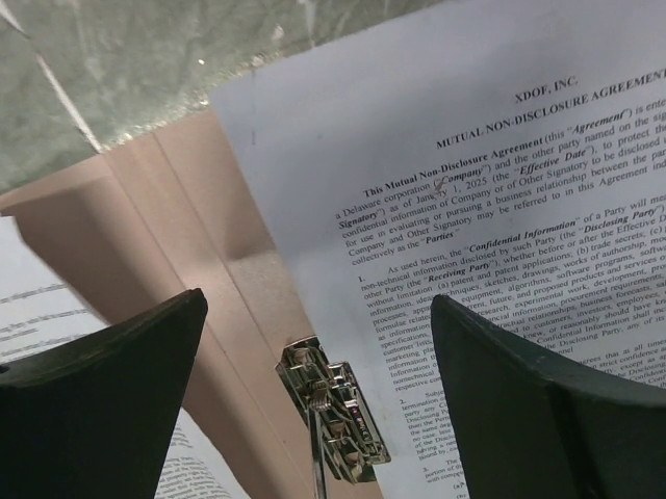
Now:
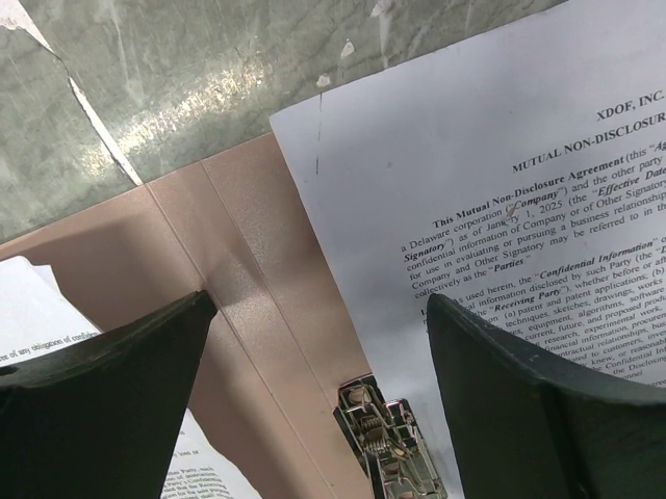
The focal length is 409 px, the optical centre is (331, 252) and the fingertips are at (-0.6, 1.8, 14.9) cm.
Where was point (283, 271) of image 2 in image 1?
[233, 242]
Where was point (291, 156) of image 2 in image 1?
[230, 130]
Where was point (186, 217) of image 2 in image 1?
[141, 184]
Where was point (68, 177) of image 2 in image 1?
[39, 144]
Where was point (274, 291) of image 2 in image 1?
[225, 260]
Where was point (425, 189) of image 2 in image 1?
[355, 161]
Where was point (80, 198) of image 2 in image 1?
[50, 163]
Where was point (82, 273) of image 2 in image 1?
[51, 234]
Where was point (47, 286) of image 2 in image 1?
[19, 241]
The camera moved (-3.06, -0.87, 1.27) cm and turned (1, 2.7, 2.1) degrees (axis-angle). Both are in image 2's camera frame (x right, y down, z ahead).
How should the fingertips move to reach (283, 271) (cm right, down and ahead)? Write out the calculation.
In image 1: (233, 242)
Lens distortion: small
Without the rotation = (233, 242) rotated by (-1, -2.7, -2.1) degrees = (212, 253)
Shift in x = 212 - 283 = -71 px
Pixels from centre = 212 - 331 = -119 px
Depth = (focal length · move right - pixels from centre · move ahead) / shift = (409 · (-3.06) - (-119) · 1.27) / (-71) = (-1251.54 - (-151.13)) / (-71) = -1100.41 / (-71) = 15.5 cm
Right of the camera = (x - centre x) · depth / focal length = (283 - 331) · 15.5 / 409 = -1.8 cm
Down from the camera = (y - centre y) · depth / focal length = (271 - 252) · 15.5 / 409 = 0.7 cm
From the fingertips = (right, down, depth) - fingertips = (-1.8, 0.7, 15.5) - (-0.6, 1.8, 14.9) = (-1.2, -1.1, 0.6) cm
Between the fingers? maybe
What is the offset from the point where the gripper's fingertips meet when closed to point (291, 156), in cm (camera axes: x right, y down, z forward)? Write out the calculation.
In image 1: (230, 130)
Lens distortion: small
Without the rotation = (230, 130) rotated by (-1, -2.7, -2.1) degrees = (206, 140)
Shift in x = 206 - 291 = -85 px
Pixels from centre = 206 - 331 = -125 px
Depth = (focal length · move right - pixels from centre · move ahead) / shift = (409 · (-3.06) - (-125) · 1.27) / (-85) = (-1251.54 - (-158.75)) / (-85) = -1092.79 / (-85) = 12.9 cm
Right of the camera = (x - centre x) · depth / focal length = (291 - 331) · 12.9 / 409 = -1.3 cm
Down from the camera = (y - centre y) · depth / focal length = (156 - 252) · 12.9 / 409 = -3.0 cm
From the fingertips = (right, down, depth) - fingertips = (-1.3, -3.0, 12.9) - (-0.6, 1.8, 14.9) = (-0.7, -4.8, -2.0) cm
Between the fingers? no
